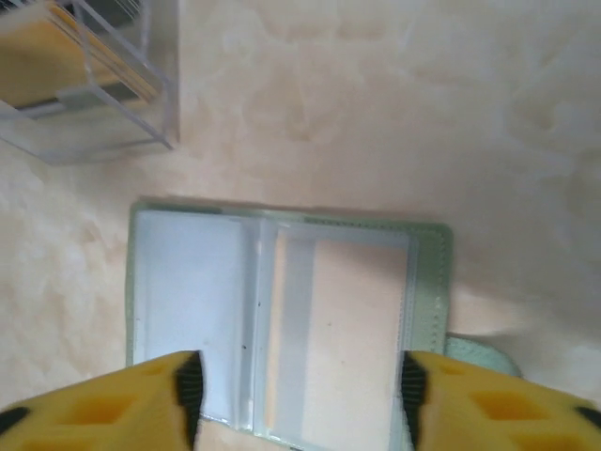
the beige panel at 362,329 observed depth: 0.14 metres
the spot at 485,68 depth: 0.13 metres
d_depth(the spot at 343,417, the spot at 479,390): 0.08 metres
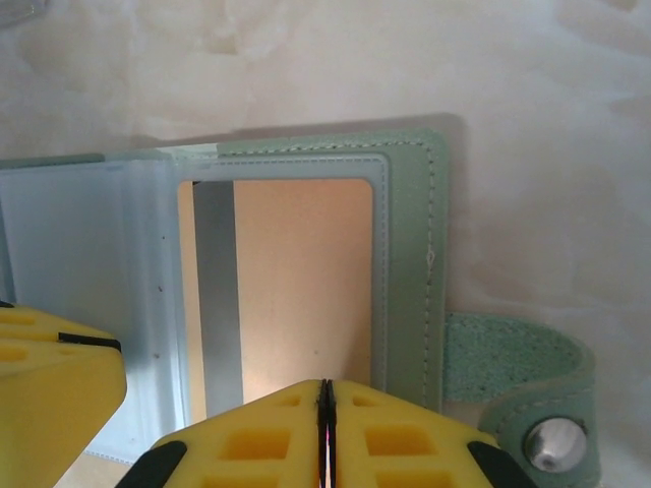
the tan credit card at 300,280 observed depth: 0.10 metres
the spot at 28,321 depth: 0.12 metres
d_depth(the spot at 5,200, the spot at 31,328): 0.03 metres
